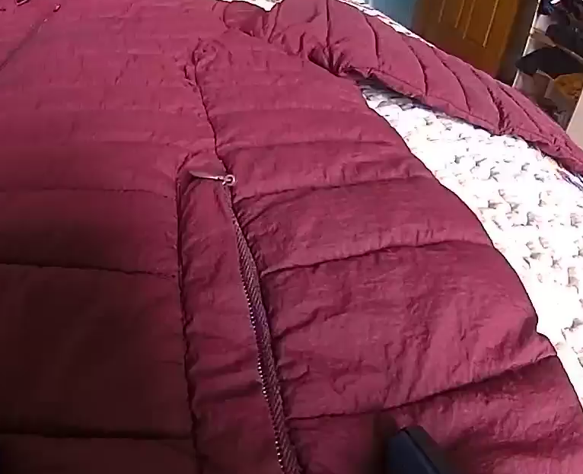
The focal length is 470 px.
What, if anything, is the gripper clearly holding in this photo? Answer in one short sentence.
The gripper isn't clearly holding anything; only a dark tip shows at the bottom edge, over the jacket.
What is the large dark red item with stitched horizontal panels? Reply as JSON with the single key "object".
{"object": "quilted jacket"}
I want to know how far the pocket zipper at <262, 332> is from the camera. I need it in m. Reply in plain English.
The pocket zipper at <262, 332> sits about 0.129 metres away.
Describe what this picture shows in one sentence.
A maroon quilted jacket with a zipped pocket lies spread out on a white textured cover, with something brown and wooden and some shelves in the background.
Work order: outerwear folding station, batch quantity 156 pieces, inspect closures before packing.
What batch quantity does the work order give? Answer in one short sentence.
The batch quantity is 156 pieces.
